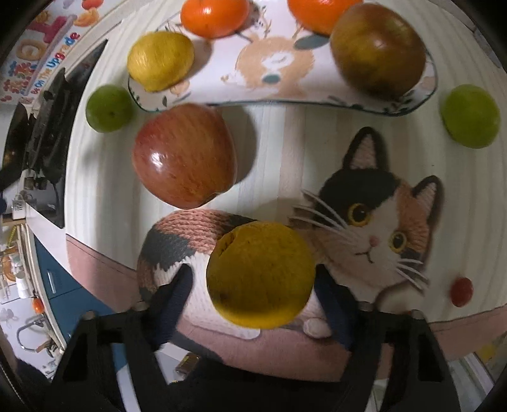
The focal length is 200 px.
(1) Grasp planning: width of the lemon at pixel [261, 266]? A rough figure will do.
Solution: 2 in
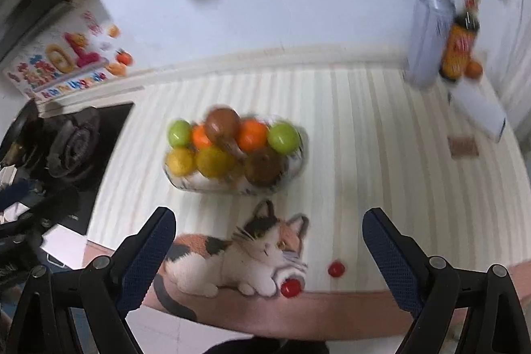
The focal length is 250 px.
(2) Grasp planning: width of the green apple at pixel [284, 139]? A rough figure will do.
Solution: 2 in
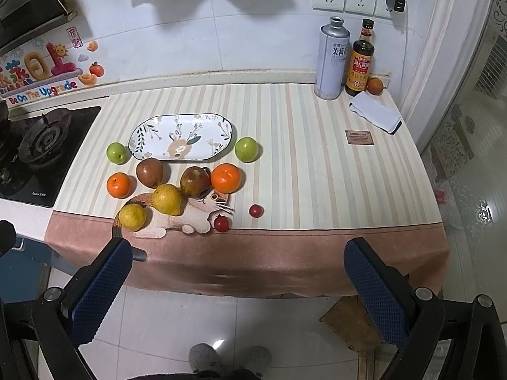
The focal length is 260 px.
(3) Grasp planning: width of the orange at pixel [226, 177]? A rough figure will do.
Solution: 3 in
